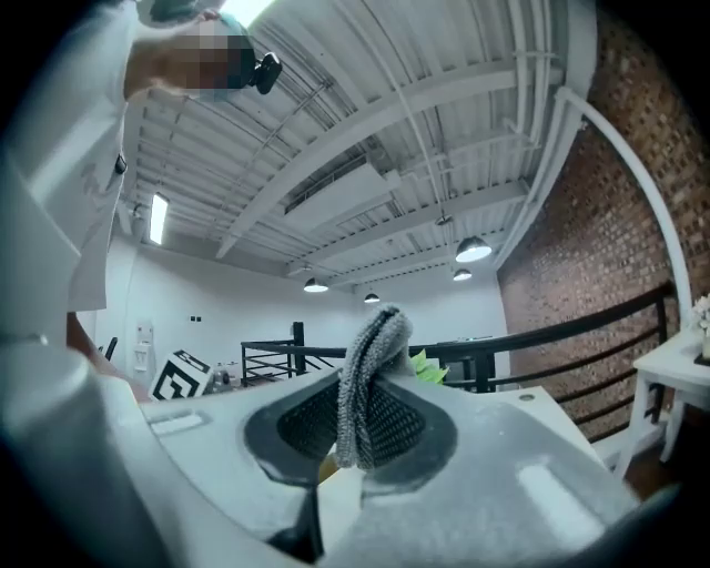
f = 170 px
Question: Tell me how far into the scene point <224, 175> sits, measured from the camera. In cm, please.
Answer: 157.9 cm.

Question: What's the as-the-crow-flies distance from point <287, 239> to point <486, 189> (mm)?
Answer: 3800 mm.

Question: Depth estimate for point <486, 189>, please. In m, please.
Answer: 2.098 m.

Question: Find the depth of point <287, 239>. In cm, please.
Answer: 331.0 cm.

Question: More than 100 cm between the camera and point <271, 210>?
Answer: Yes.

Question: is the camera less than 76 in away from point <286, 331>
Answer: No.

